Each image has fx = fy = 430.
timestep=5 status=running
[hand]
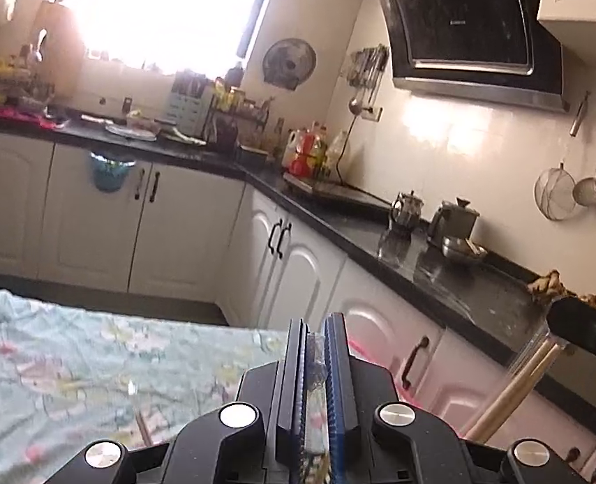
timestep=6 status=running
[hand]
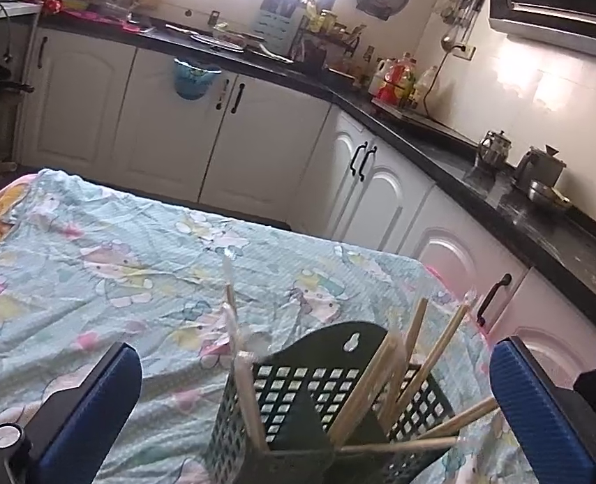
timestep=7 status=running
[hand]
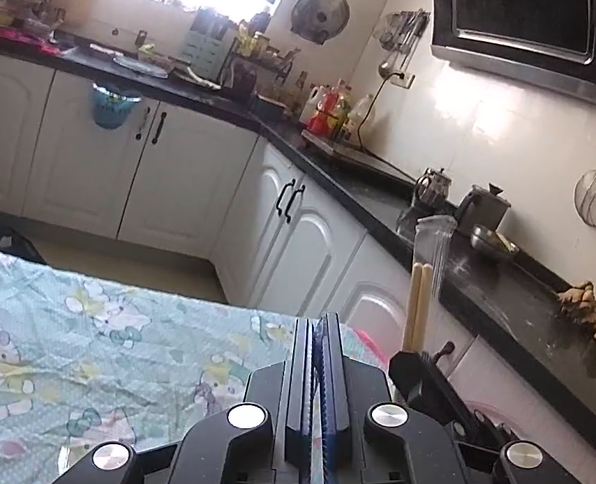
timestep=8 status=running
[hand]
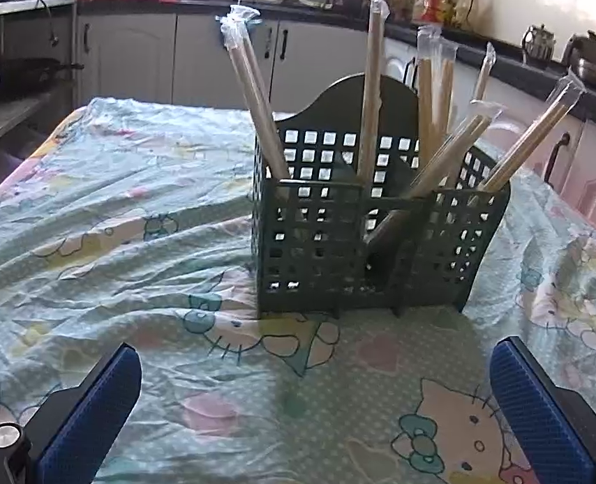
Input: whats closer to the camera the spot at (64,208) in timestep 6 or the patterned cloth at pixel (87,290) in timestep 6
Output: The patterned cloth at pixel (87,290) in timestep 6.
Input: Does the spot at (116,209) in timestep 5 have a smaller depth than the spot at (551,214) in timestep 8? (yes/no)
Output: No.
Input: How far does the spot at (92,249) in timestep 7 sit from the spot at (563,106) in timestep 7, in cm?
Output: Around 176 cm.
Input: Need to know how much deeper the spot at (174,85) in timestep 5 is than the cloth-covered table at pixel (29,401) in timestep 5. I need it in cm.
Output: Around 162 cm.
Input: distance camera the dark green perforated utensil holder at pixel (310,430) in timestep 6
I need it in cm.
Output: Around 29 cm.
